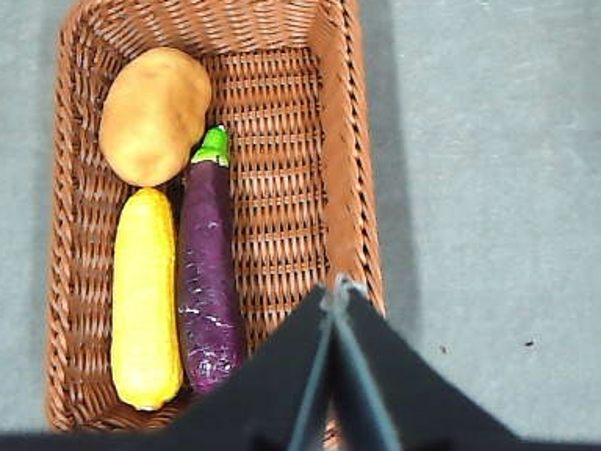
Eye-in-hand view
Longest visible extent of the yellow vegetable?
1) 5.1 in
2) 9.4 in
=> 1) 5.1 in
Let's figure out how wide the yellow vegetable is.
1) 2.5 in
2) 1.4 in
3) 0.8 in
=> 2) 1.4 in
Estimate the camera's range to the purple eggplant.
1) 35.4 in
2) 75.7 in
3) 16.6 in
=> 3) 16.6 in
